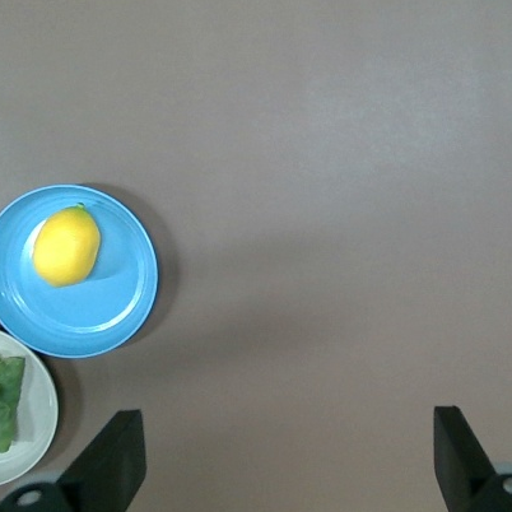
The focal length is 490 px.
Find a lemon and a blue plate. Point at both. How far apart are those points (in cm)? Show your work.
Lemon: pixel (66, 246), depth ≈ 50.4 cm
Blue plate: pixel (85, 319), depth ≈ 56.0 cm
Offset in the image plane ≈ 8.5 cm
Depth offset = 56.0 - 50.4 = 5.6 cm
Distance = sqrt(offset in the image plane^2 + depth offset^2) = sqrt(8.5^2 + 5.6^2) = 10.2 cm
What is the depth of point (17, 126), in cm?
55.2
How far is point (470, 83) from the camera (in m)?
0.55
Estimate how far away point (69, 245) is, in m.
0.51
